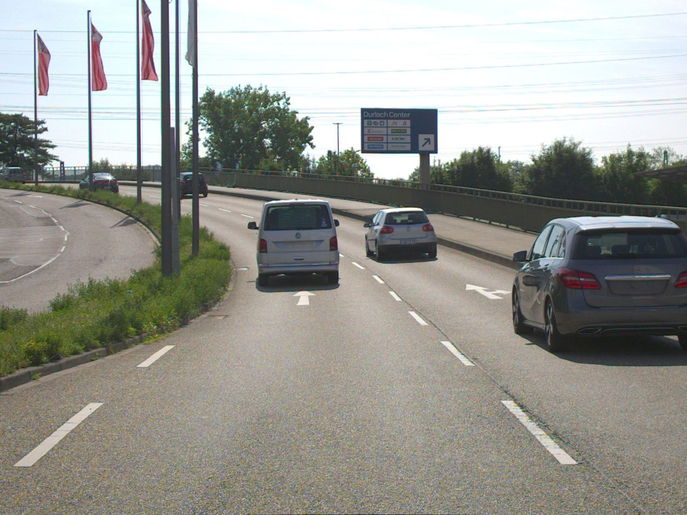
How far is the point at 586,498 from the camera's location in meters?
7.92

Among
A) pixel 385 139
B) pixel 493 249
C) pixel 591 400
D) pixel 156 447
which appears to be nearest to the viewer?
pixel 156 447

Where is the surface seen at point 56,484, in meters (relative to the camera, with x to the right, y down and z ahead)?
(-1.60, 1.25, 8.21)

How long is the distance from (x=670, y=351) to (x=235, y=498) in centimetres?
850

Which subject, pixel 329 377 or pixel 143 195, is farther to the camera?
pixel 143 195

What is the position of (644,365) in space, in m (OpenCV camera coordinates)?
(2.88, 1.03, 14.04)

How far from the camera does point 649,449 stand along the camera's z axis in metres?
9.48

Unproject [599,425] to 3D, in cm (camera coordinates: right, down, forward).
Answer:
(181, 119, 1040)

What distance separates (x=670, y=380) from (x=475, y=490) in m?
5.19

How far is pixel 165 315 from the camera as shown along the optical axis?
19.9 m

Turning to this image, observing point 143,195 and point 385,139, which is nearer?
point 385,139

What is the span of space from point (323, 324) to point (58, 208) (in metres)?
50.6

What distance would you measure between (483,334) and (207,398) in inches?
247

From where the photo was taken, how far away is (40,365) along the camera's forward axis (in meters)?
13.9

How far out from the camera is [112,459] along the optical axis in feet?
29.6

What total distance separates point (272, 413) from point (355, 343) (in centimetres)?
551

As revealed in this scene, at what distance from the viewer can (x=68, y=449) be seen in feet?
30.8

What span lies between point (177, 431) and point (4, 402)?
6.41ft

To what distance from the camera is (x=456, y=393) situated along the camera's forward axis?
1212cm

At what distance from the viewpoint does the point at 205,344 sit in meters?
16.5

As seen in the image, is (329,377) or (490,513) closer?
(490,513)

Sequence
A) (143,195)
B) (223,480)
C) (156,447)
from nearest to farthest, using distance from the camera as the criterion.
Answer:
(223,480) → (156,447) → (143,195)

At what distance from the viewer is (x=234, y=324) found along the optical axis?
1941cm
